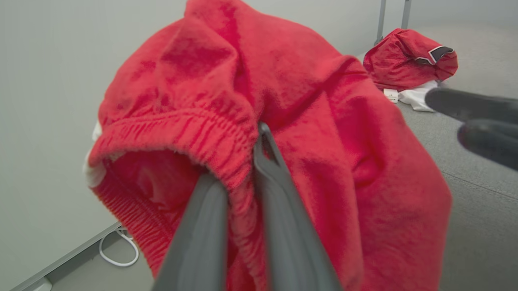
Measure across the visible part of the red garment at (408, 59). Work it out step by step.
True span ~ 12.2 cm
Opposite edges: (401, 29), (416, 86)
Span in the image = sqrt((416 - 401)**2 + (86 - 29)**2) = 59 px
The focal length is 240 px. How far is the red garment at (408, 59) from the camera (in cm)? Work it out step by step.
Distance = focal length * true span / span in the image = 240 * 12.2 / 59 = 49.6 cm
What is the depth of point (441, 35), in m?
0.801
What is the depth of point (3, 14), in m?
0.410
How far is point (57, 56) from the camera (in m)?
0.484
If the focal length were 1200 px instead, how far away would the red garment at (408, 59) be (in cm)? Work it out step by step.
Distance = focal length * true span / span in the image = 1200 * 12.2 / 59 = 248.1 cm
